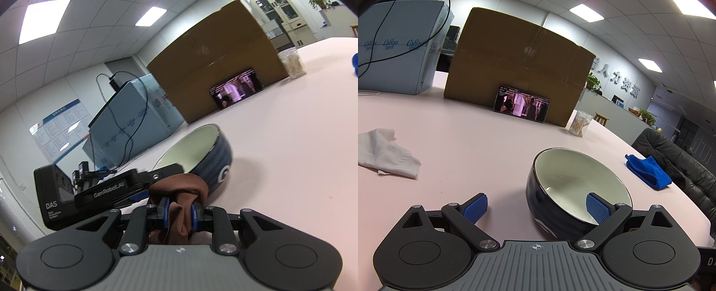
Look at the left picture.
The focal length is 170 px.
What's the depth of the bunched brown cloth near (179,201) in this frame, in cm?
About 11.7 cm.
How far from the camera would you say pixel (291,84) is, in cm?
About 32.2 cm.
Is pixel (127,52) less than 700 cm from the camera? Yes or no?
Yes.
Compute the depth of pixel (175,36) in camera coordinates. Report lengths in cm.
About 346.0 cm.
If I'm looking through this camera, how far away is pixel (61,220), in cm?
About 15.2 cm.
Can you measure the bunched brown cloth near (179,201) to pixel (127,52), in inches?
About 186.4 in.
